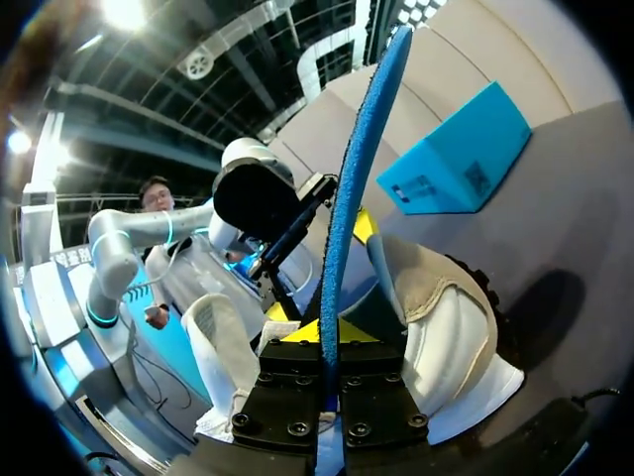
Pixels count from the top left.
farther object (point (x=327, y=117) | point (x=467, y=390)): point (x=327, y=117)
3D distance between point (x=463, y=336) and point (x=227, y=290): 97.7 cm
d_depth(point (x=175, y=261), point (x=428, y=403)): 69.4 cm
